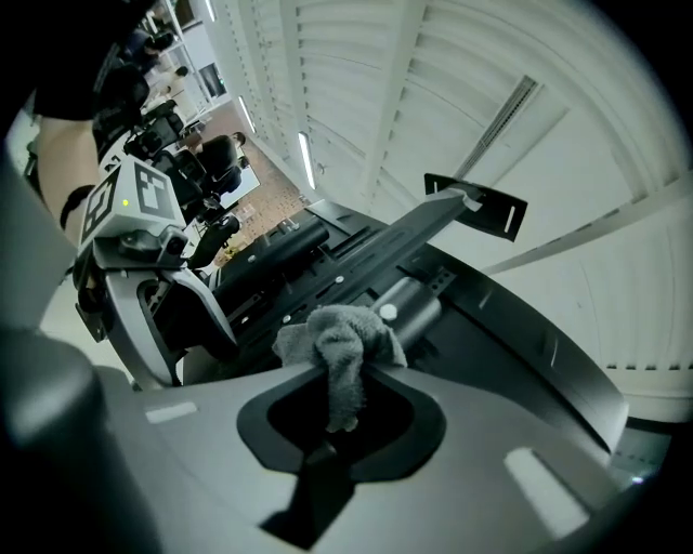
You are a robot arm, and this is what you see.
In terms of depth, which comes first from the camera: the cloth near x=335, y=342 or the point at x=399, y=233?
the cloth near x=335, y=342
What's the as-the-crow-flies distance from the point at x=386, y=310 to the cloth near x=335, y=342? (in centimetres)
about 5 centimetres
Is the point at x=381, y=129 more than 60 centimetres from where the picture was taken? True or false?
true
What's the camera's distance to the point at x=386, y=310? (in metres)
about 0.12 metres
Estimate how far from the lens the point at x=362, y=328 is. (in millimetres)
about 99 millimetres
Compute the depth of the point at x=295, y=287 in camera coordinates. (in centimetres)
about 25 centimetres
